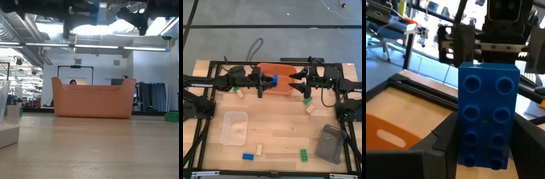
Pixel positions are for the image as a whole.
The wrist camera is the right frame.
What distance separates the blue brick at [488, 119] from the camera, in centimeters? Depth: 8.7 centimeters.
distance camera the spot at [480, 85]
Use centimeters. Estimated at 8.2 centimeters.
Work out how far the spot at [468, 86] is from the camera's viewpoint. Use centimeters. 8.4 centimeters, roughly.
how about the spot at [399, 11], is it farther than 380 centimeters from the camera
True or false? False
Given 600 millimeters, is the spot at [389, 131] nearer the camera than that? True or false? True
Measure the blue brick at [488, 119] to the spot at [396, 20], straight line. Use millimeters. 2055 millimeters
